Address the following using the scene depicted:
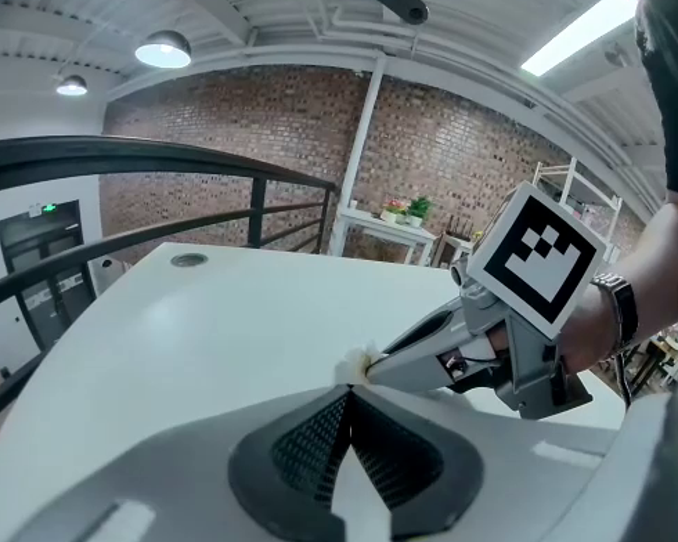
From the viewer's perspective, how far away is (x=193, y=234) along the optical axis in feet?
9.683

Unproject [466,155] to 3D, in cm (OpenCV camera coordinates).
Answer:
(147.5, -138.8, 206.5)

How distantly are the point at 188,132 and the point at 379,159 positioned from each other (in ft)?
9.125

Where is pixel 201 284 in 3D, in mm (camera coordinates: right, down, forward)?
(-202, 17, 280)

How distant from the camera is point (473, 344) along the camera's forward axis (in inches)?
4.44

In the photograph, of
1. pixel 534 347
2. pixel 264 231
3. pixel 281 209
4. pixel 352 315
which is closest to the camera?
pixel 534 347

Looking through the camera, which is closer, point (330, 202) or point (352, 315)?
point (352, 315)

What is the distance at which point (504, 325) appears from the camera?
10.2 cm

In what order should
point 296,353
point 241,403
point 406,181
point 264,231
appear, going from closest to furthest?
point 241,403, point 296,353, point 406,181, point 264,231

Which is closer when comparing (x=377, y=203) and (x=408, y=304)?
(x=408, y=304)

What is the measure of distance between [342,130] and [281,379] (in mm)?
2703

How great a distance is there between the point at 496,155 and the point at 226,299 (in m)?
3.032

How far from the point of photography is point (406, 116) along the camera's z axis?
6.728 feet

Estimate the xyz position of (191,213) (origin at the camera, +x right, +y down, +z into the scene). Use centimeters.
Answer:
(-225.3, -90.1, 284.4)

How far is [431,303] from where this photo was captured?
384mm

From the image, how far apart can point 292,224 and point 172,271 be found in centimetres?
248.6

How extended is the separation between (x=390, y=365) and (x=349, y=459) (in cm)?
8.0

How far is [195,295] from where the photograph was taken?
0.826 feet

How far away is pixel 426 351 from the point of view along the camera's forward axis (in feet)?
0.430

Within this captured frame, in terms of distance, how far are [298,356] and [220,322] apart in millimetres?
99

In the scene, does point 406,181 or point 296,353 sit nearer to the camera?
point 296,353

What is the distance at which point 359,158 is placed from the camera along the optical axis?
7.110ft

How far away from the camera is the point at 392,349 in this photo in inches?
7.31
